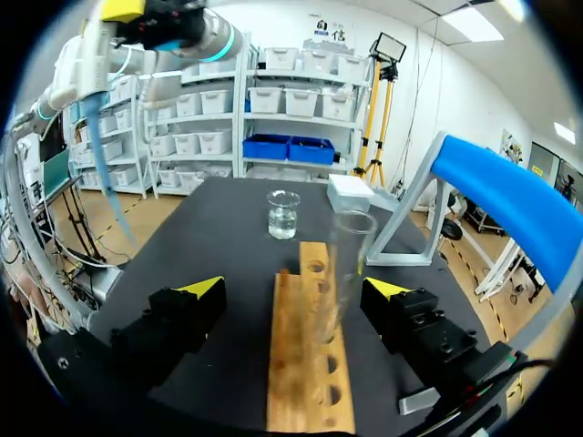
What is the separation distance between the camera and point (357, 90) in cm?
169.8

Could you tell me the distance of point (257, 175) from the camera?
2.000 m

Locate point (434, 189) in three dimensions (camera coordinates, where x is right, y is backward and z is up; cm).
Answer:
(209.8, -234.2, 34.1)

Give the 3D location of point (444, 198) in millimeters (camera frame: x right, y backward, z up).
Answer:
(263, -265, 25)

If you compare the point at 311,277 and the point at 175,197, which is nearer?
the point at 311,277

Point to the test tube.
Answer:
(341,272)

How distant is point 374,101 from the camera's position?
133.5 centimetres

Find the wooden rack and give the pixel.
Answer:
(305, 383)

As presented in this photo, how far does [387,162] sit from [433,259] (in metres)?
2.214

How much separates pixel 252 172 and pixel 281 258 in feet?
5.938

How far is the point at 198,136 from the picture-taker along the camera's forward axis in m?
1.707

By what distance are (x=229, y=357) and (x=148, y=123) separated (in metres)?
2.391

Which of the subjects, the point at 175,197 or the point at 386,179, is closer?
the point at 175,197

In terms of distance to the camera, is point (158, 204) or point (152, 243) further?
point (158, 204)

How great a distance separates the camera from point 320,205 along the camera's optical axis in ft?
1.782

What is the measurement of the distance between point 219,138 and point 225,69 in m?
0.739

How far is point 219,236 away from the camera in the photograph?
0.388 m

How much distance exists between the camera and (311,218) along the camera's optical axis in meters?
0.483

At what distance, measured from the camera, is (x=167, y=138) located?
64.45 inches
